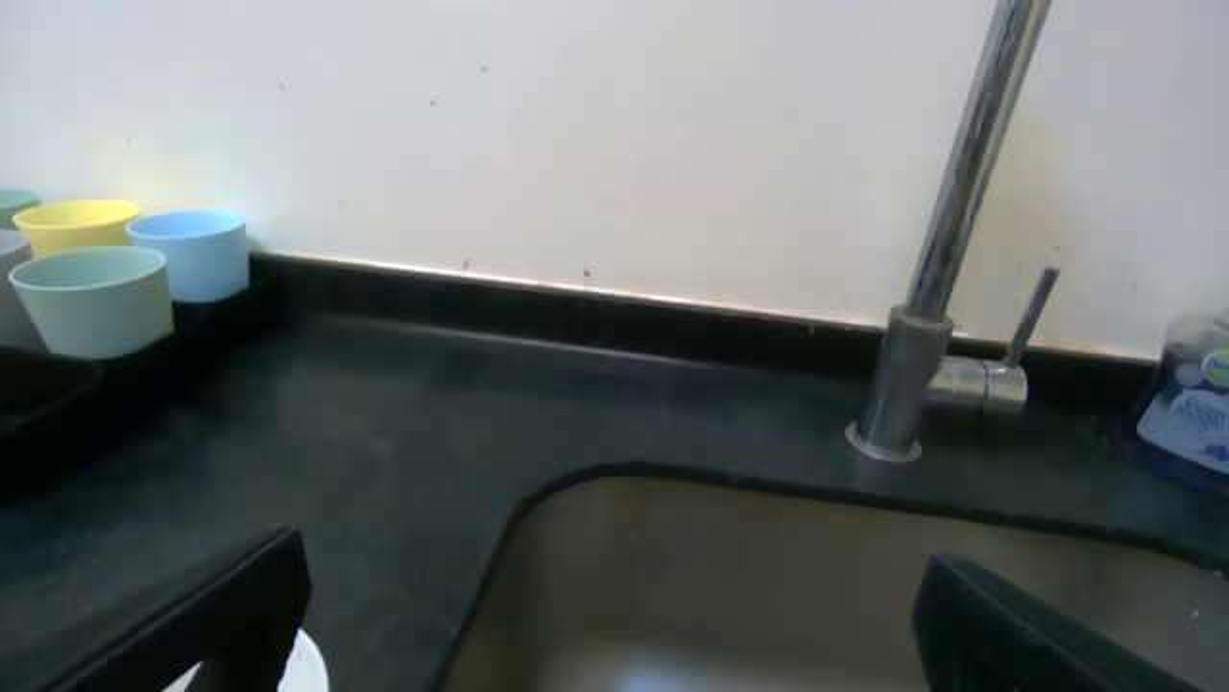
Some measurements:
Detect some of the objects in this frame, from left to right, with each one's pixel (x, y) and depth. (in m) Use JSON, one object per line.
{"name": "black tray", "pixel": [58, 414], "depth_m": 0.333}
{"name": "yellow cup", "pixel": [79, 223], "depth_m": 0.495}
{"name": "green cup", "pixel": [102, 302], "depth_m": 0.366}
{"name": "blue cup", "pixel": [206, 252], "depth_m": 0.457}
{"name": "sink", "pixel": [609, 583], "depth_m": 0.365}
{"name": "metal faucet", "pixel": [913, 368], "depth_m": 0.382}
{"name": "soap bottle", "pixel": [1180, 427], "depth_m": 0.409}

